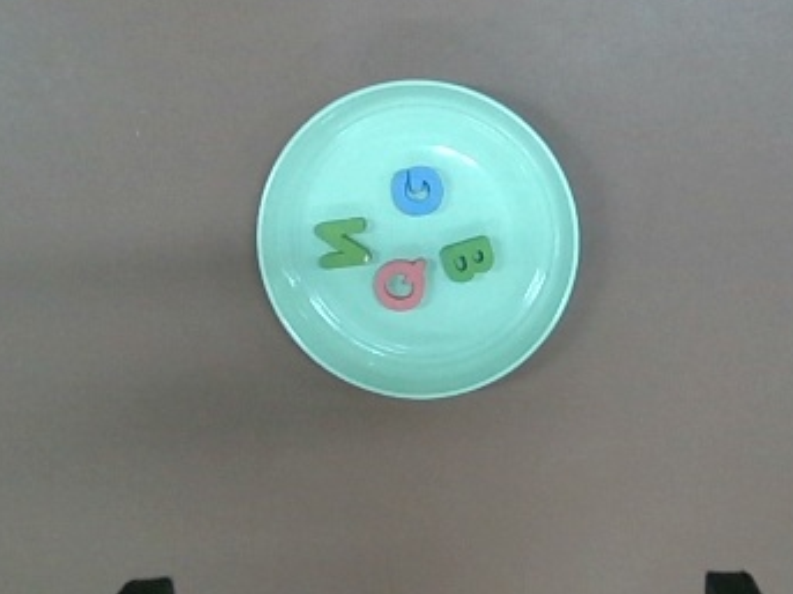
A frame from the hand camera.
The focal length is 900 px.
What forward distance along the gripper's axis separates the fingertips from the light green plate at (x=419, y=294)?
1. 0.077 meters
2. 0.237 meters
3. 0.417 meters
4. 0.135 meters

3. 0.417 meters

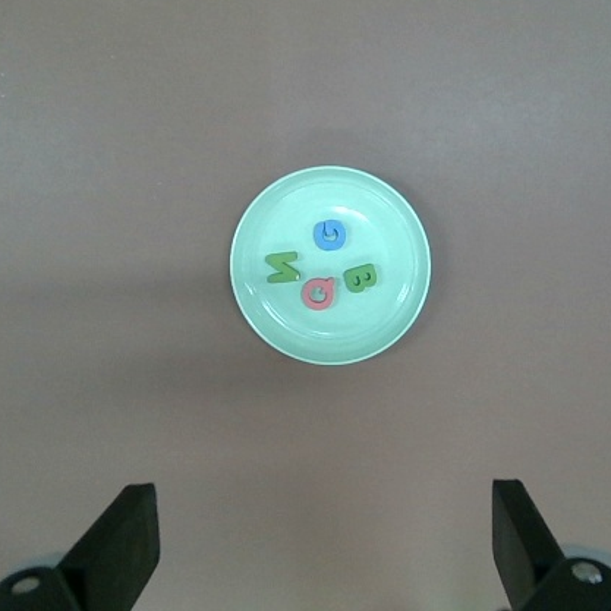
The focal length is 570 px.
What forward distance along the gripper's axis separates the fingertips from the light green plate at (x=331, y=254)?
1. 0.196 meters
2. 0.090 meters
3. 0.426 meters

3. 0.426 meters

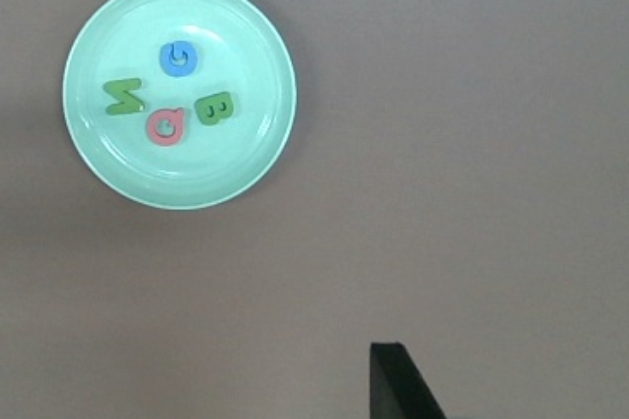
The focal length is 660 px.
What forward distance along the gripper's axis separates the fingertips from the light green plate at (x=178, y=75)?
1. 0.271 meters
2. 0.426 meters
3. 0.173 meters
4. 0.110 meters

2. 0.426 meters

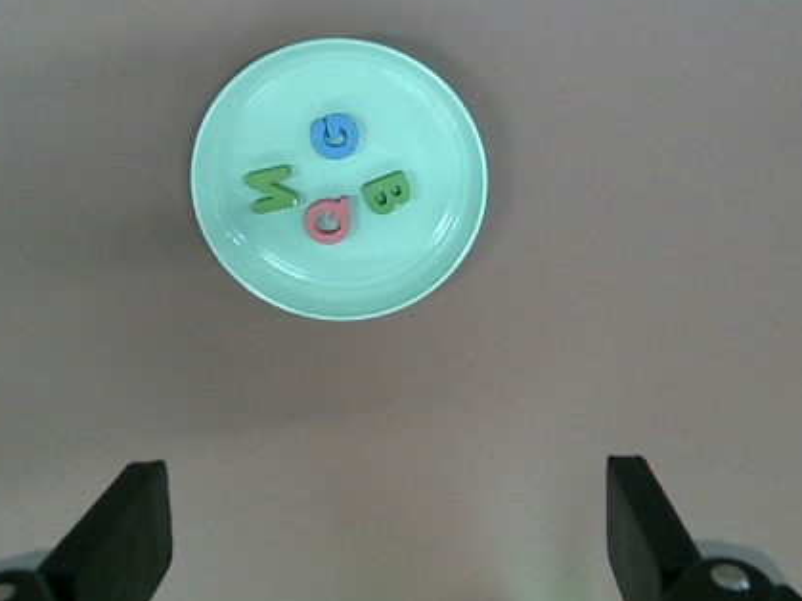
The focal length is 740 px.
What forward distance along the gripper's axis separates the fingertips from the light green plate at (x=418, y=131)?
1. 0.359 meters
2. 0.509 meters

1. 0.359 meters

